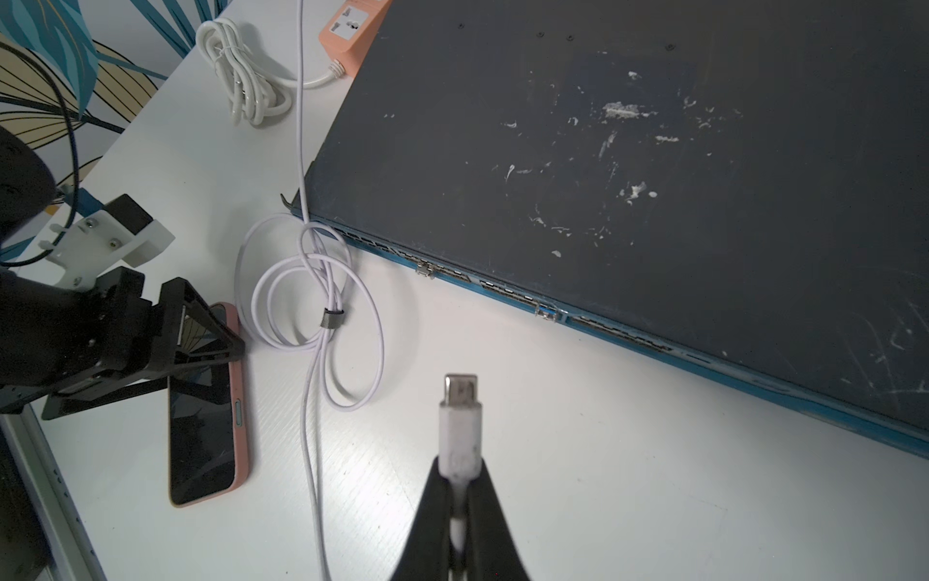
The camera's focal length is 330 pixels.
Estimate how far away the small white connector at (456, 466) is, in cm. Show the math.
Physical size ≈ 1.1 cm
Opposite edges: (438, 466), (481, 466)
Size in the image = 481 − 438 = 43 px
Distance from the camera = focal length × physical size / size in the image = 330 × 1.1 / 43 = 8.4 cm
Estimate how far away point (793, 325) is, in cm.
16.9
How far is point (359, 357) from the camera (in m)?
0.268
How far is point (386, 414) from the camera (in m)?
0.251
